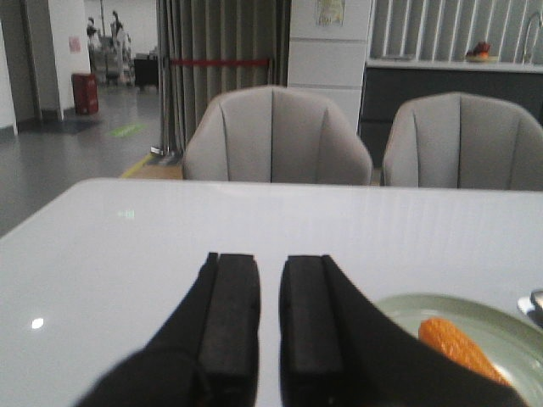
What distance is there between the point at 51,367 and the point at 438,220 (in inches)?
23.84

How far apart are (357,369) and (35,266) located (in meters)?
0.562

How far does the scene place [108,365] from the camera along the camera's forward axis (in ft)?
1.235

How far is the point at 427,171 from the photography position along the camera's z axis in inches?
45.96

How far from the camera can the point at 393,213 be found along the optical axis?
0.752m

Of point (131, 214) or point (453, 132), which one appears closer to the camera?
point (131, 214)

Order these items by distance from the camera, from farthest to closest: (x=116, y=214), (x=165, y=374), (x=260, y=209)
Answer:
(x=260, y=209) → (x=116, y=214) → (x=165, y=374)

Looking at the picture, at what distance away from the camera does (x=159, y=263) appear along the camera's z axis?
21.71 inches

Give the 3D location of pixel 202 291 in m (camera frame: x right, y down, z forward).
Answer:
(-0.016, 0.024, 0.093)

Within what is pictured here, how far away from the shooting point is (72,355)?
1.269ft

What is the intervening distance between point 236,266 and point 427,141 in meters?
1.154

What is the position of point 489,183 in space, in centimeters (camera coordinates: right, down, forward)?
(60.4, -0.3, 116.3)

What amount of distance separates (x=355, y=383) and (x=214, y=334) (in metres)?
0.028

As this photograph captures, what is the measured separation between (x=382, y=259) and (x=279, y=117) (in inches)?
26.30

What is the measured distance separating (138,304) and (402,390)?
0.447m

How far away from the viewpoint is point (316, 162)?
1.137 meters

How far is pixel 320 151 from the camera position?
44.43 inches

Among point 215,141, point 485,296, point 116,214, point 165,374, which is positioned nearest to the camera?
point 165,374

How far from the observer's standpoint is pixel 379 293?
49.8cm

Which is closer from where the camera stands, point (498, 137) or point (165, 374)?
point (165, 374)

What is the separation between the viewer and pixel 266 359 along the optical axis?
38.9 cm

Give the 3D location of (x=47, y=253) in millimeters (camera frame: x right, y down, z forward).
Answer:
(-298, 92, 559)

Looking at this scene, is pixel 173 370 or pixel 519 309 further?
pixel 519 309
